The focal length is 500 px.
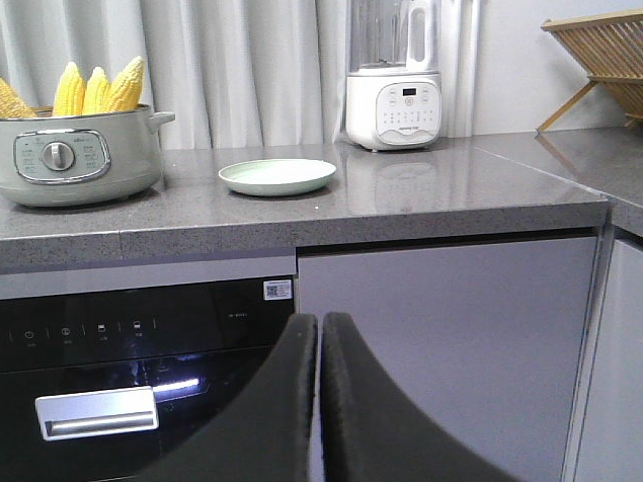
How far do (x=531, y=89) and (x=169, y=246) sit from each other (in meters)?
1.061

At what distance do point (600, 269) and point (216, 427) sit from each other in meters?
0.818

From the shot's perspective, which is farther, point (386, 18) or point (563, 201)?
point (386, 18)

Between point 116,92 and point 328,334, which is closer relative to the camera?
point 328,334

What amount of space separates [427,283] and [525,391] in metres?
0.274

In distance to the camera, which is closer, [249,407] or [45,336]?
[249,407]

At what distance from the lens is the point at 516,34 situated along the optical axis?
1250mm

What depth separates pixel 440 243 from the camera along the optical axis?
0.729m

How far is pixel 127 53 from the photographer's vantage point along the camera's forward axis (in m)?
1.185

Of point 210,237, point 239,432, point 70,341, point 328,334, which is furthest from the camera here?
point 70,341

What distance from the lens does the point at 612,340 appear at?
76.4 cm

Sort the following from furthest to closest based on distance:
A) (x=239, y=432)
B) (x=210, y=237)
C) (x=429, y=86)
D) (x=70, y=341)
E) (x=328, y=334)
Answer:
(x=429, y=86) > (x=70, y=341) > (x=210, y=237) > (x=328, y=334) > (x=239, y=432)

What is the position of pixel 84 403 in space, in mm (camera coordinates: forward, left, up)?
(767, 356, -244)

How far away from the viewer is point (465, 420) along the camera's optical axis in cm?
84.5

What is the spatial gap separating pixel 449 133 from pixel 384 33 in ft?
1.087

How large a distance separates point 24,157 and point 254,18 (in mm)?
689

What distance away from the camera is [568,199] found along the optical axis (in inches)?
28.53

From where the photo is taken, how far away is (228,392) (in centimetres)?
76.6

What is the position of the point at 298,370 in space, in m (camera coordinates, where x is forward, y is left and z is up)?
(0.090, 0.004, -0.023)

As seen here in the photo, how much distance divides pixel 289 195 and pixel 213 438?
2.357 ft

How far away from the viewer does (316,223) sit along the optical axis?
67.6cm

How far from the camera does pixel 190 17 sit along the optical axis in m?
1.161

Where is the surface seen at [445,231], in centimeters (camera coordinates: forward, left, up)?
(70.8, -17.5, 1.4)
